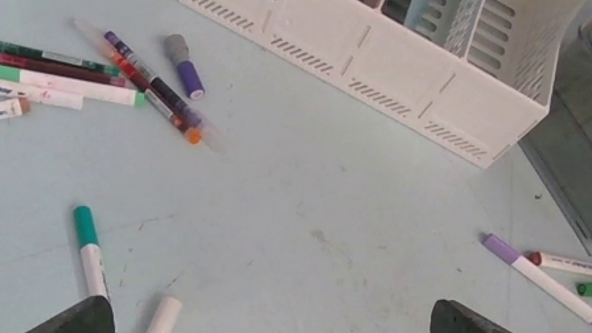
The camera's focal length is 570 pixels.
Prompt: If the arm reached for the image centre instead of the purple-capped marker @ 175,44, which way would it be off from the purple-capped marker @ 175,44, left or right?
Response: right

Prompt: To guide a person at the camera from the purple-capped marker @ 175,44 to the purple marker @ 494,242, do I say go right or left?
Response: right

